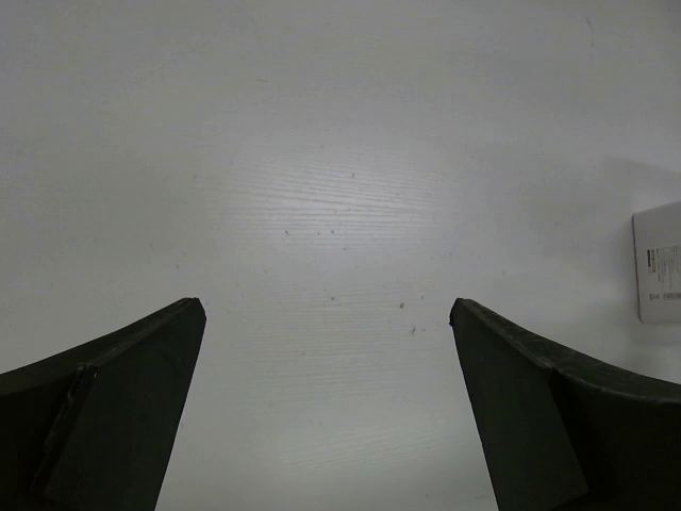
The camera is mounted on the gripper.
Depth check: which is nearer the camera, pixel (652, 318) or pixel (387, 345)?
Answer: Pixel (387, 345) is nearer.
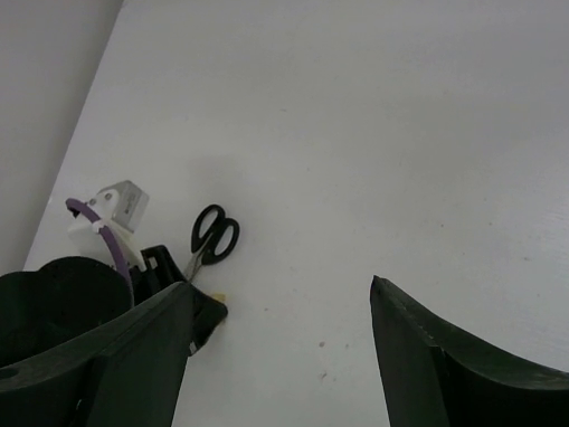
Depth check: which is nearer the camera, pixel (258, 278) or pixel (45, 101)?
Answer: Pixel (258, 278) is nearer.
